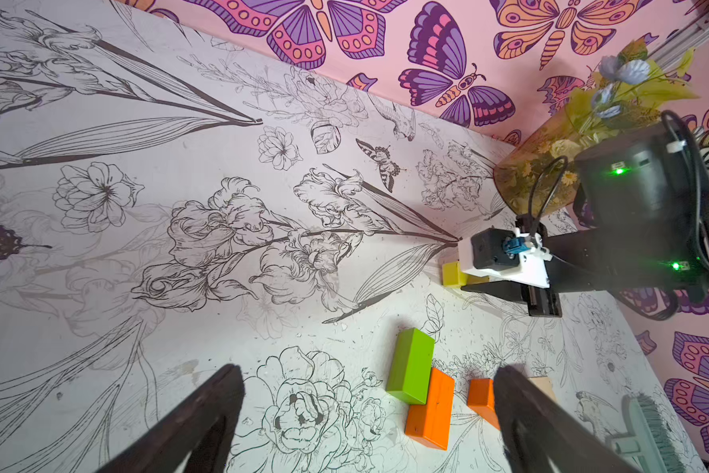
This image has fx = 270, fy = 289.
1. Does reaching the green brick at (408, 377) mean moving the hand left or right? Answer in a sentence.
With respect to the fingers, the green brick at (408, 377) is located on the right.
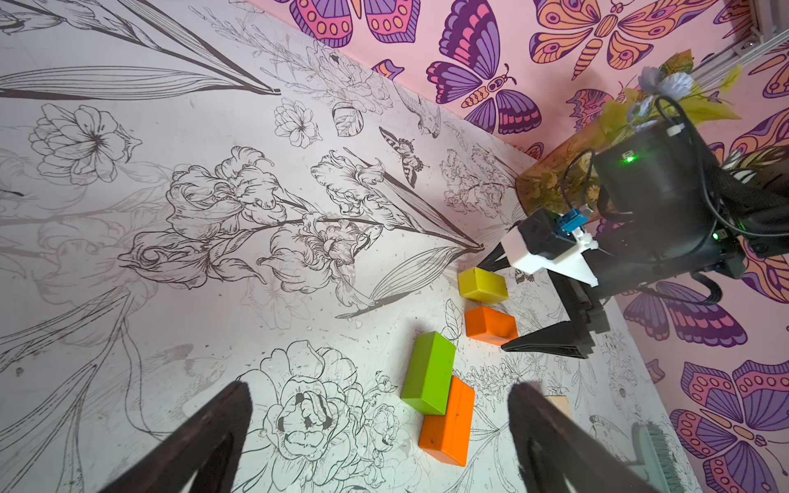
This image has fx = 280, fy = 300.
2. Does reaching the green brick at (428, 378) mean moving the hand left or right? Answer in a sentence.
With respect to the fingers, the green brick at (428, 378) is located on the right.
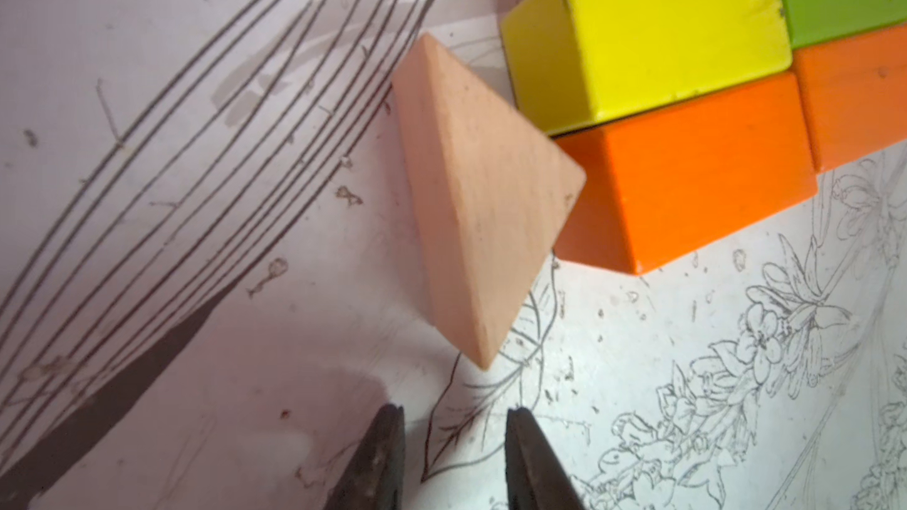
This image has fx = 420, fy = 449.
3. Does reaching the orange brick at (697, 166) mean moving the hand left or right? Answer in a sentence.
With respect to the fingers, the orange brick at (697, 166) is located on the right.
